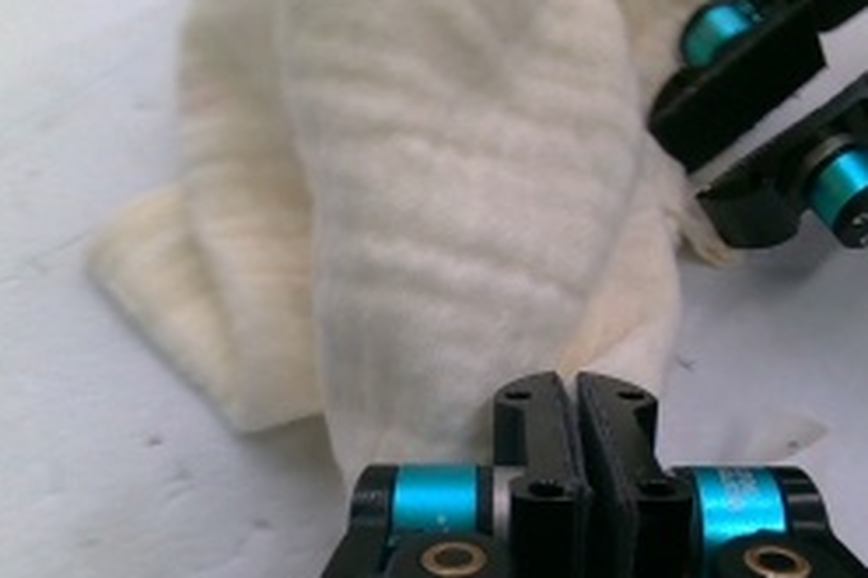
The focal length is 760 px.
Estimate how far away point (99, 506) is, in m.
0.13
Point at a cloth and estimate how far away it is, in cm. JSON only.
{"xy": [453, 176], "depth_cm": 12.3}
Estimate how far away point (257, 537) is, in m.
0.13
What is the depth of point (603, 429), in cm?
9.1
